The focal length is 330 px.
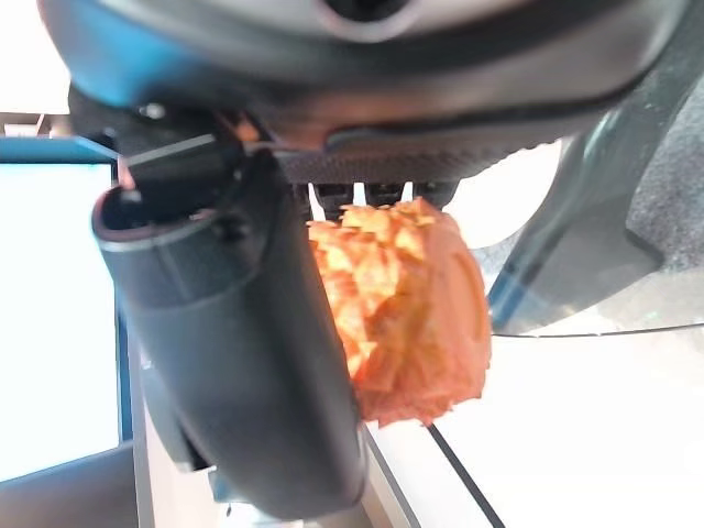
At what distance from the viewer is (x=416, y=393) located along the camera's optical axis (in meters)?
0.100

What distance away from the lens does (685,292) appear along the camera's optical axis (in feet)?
0.740

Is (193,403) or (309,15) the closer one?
(309,15)

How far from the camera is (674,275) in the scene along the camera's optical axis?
0.753 ft

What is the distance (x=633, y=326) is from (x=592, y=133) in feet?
0.509

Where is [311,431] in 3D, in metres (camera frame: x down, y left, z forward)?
(0.034, 0.008, 0.071)

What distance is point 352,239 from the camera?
0.415ft

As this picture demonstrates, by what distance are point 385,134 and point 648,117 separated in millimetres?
279

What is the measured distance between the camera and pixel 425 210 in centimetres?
12.4

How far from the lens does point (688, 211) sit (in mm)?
216

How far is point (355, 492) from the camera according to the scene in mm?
85

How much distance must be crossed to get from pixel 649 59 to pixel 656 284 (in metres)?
0.271

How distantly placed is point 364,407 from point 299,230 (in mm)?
62

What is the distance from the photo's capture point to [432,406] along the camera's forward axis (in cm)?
10.3

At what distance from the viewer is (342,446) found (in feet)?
0.257

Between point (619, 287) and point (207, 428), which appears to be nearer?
point (207, 428)

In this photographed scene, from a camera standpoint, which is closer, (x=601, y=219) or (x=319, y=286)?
(x=319, y=286)

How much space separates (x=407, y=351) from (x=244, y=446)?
54 millimetres

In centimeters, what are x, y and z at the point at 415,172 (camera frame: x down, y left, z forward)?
(-2.4, -1.5, 7.7)

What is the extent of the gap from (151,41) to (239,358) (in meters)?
0.047

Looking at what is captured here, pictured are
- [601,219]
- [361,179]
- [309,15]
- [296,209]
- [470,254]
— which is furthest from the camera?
[601,219]

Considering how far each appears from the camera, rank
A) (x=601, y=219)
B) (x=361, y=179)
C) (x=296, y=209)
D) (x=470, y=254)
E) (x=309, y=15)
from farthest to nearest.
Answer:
1. (x=601, y=219)
2. (x=470, y=254)
3. (x=361, y=179)
4. (x=296, y=209)
5. (x=309, y=15)

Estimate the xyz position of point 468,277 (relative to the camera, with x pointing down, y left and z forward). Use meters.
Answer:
(0.001, -0.045, 0.123)
